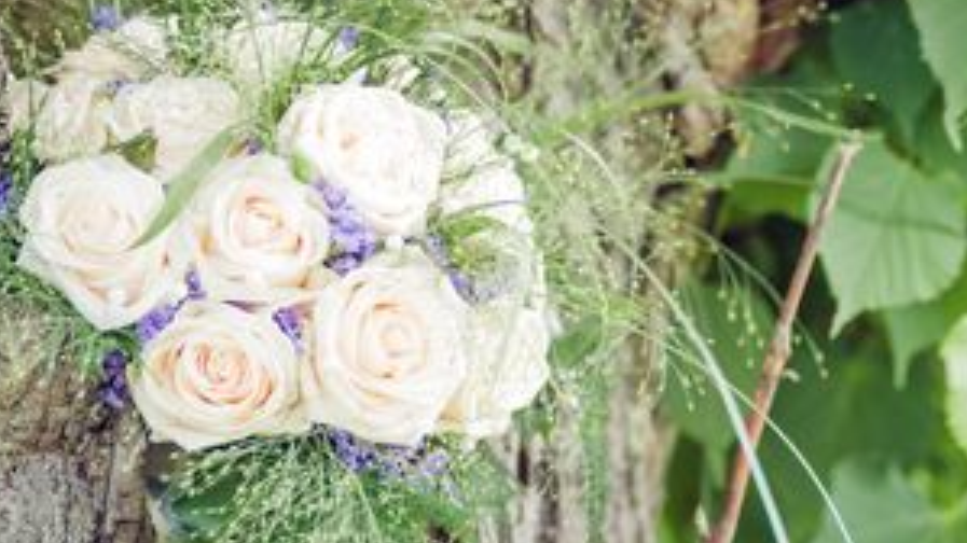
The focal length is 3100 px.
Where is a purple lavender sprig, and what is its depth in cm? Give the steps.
Position in the image: (389, 460)
Endpoints: (328, 441), (447, 470)
Size in pixels = √((447 − 328)² + (470 − 441)²) = 122 px
Physical size ≈ 4.9 cm
Depth = focal length × physical size / size in pixels = 3100 × 4.9 / 122 = 124.5 cm
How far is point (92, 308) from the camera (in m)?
1.186
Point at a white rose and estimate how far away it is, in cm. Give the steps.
Position in the image: (386, 350)
Endpoints: (357, 434), (415, 256)
Size in pixels = √((415 − 357)² + (434 − 256)²) = 187 px
Physical size ≈ 7.2 cm
Depth = focal length × physical size / size in pixels = 3100 × 7.2 / 187 = 119.4 cm
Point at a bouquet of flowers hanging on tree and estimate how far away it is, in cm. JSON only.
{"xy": [292, 247], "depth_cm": 119.2}
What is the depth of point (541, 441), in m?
1.389
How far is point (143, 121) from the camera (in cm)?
121.9
